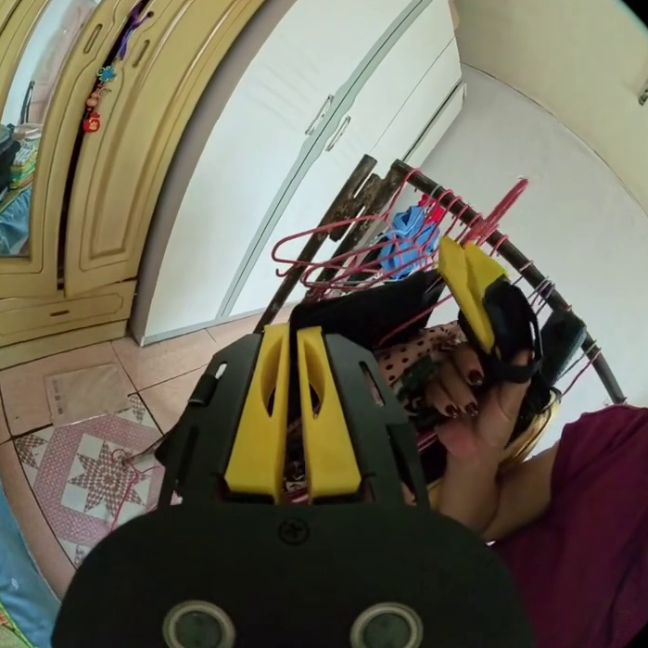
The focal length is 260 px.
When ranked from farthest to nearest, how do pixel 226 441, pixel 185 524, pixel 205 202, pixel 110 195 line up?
pixel 205 202
pixel 110 195
pixel 226 441
pixel 185 524

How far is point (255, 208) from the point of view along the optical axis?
1.50 m

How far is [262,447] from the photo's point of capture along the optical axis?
6.7 centimetres

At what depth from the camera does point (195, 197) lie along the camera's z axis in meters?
1.11

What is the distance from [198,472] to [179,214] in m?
1.37

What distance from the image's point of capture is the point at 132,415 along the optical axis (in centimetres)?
116.4

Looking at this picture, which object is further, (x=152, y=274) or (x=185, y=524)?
(x=152, y=274)

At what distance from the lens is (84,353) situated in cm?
116.5

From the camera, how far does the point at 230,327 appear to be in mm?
2166

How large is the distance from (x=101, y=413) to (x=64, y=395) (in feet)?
0.82

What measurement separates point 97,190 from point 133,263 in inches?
19.79

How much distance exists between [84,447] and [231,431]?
1.53m

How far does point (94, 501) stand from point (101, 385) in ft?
2.22

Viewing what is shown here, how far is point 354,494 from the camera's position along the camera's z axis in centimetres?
6.1

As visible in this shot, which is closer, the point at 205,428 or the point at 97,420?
the point at 205,428

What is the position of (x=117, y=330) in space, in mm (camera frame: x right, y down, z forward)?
(-1334, 28, 1359)

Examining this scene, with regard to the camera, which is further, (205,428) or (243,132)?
(243,132)

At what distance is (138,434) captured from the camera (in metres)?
1.12

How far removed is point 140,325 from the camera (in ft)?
4.64

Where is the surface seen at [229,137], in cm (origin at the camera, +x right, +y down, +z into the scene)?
(-42.2, -89.3, 100.9)

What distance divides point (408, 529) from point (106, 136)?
4.114 ft

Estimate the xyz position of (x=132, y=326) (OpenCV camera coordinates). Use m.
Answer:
(-1.281, 0.006, 1.454)

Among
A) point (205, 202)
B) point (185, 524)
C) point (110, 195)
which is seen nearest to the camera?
point (185, 524)
